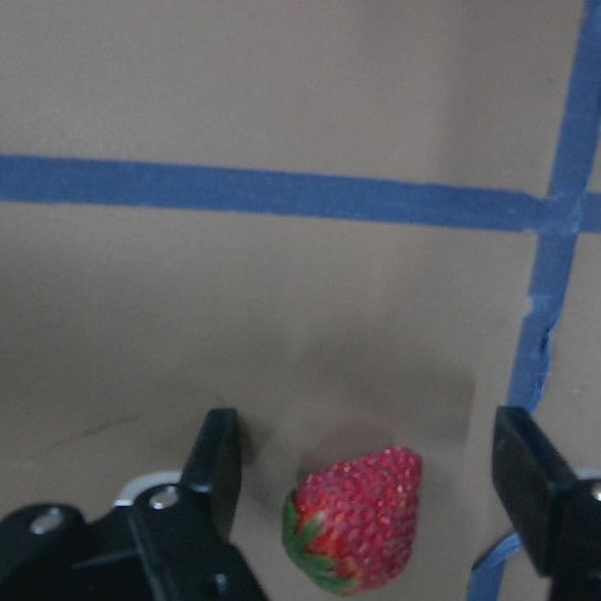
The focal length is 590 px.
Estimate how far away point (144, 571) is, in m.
0.09
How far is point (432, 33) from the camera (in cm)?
12.5
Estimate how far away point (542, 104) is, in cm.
13.2
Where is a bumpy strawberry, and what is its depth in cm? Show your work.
Location: (357, 520)
Endpoints: (284, 548), (418, 506)
Size in pixels = √((418 − 284)² + (548 − 506)²) = 140 px
Real size ≈ 3.3 cm
Distance from the camera = focal length × real size / size in pixels = 590 × 3.3 / 140 = 13.9 cm
